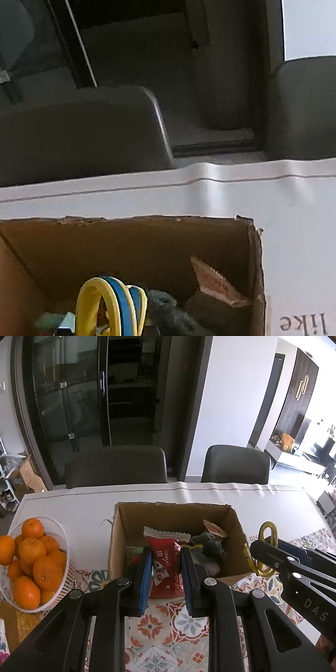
camera range to the spot at pixel 176,38: 2.69 metres
farthest of the spot at pixel 93,212 and the spot at pixel 184,127: the spot at pixel 184,127
farther item, the spot at pixel 177,27 vs the spot at pixel 274,85: the spot at pixel 177,27
deeper of the spot at pixel 10,62 and the spot at pixel 2,284: the spot at pixel 10,62
